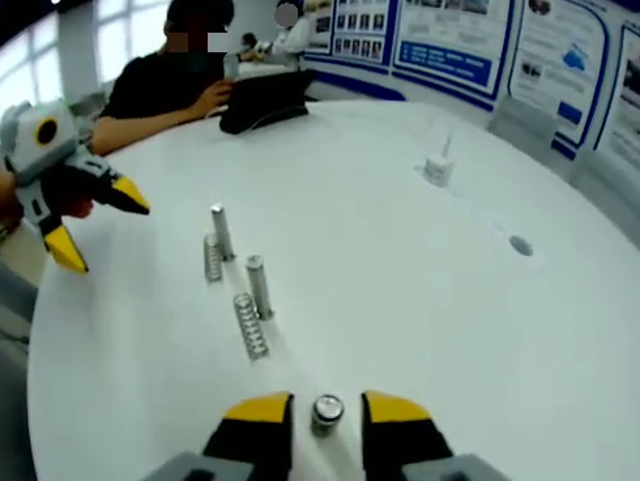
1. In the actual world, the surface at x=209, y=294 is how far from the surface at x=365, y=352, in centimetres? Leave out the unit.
13.7
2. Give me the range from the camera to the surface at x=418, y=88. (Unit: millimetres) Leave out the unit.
2201
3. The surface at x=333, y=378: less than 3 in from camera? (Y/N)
N
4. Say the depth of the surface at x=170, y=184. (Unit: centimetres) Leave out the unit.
36.5
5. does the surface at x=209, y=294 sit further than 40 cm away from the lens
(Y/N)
N
